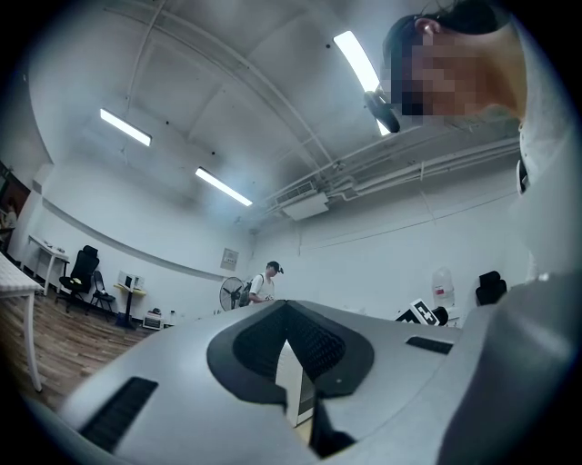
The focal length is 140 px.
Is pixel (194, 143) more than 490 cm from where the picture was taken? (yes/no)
No
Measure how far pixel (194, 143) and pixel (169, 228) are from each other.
198 cm
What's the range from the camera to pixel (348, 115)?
169 cm
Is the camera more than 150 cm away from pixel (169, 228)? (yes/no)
Yes
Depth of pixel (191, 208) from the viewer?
311 cm
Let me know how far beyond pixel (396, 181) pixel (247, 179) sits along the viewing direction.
116 cm
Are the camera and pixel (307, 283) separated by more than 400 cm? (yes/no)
No
